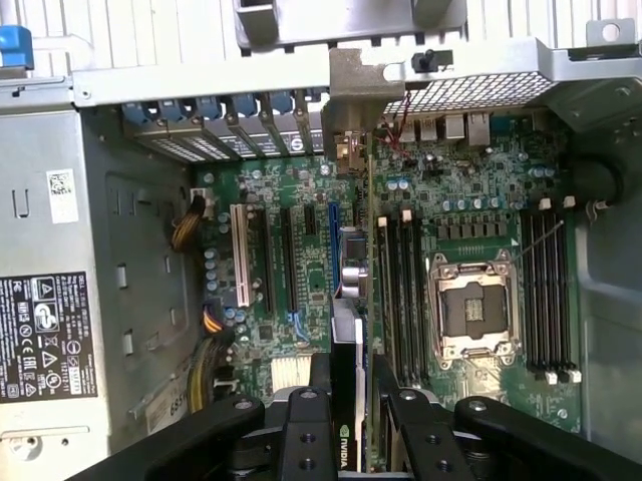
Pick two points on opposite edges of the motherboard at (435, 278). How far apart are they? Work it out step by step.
Actual span ~ 32.0 cm
Edge pixels: (204, 292), (574, 271)
Span in the image = sqrt((574 - 204)**2 + (292 - 271)**2) = 371 px
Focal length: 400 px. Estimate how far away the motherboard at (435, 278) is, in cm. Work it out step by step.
Distance = focal length * actual span / span in the image = 400 * 32.0 / 371 = 34.5 cm
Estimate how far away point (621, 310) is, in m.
0.29
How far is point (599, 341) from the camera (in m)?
0.32
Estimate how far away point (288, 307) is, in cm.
34.0
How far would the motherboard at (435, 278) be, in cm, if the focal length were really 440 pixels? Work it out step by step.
Distance = focal length * actual span / span in the image = 440 * 32.0 / 371 = 38.0 cm
